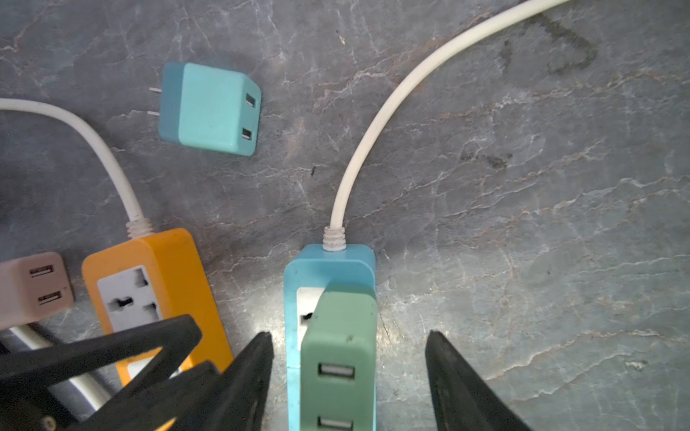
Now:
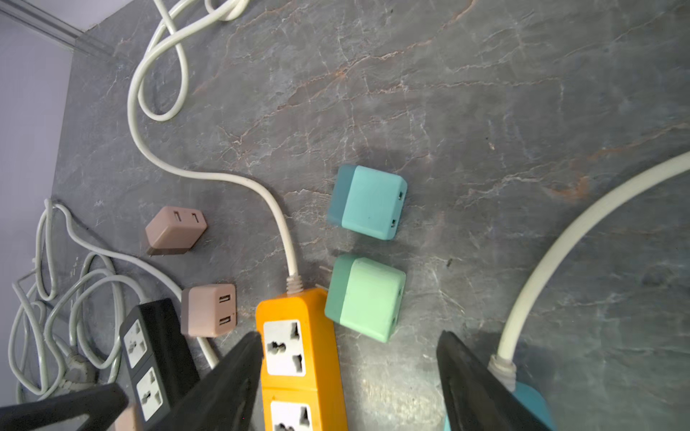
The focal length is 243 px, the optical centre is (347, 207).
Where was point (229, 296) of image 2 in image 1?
[50, 268]
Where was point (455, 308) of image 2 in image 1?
[322, 215]
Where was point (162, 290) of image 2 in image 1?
out of view
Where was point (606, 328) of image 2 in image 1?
[437, 202]
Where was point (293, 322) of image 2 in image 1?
[137, 269]
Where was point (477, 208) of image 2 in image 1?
[333, 110]
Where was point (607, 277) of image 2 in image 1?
[438, 158]
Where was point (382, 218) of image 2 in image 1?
[227, 124]
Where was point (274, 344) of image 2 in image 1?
[118, 301]
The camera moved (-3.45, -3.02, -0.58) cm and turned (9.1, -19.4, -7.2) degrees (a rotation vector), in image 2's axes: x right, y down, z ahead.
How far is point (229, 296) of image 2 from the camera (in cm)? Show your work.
Match in image 1: (50, 268)
Lens distortion: small
Corrected for the turn = (50, 268) rotated by (-9.1, 19.4, 7.2) degrees = (188, 263)
Parallax in x = 188 - 229 = -41 px
Pixels from centre = 188 - 347 = -159 px
Depth = (focal length × move right - pixels from centre × move ahead) / parallax = (243 × (-3.45) - (-159) × (-0.58)) / (-41) = (-838.35 - 92.22) / (-41) = -930.57 / (-41) = 22.7 cm
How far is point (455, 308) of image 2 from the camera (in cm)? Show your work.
Match in image 1: (322, 215)
Lens distortion: small
Corrected for the turn = (322, 215) rotated by (-9.1, 19.4, 7.2) degrees = (402, 257)
Parallax in x = 402 - 455 = -53 px
Pixels from centre = 402 - 347 = 55 px
Depth = (focal length × move right - pixels from centre × move ahead) / parallax = (243 × (-3.45) - 55 × (-0.58)) / (-53) = (-838.35 - (-31.9)) / (-53) = -806.45 / (-53) = 15.2 cm
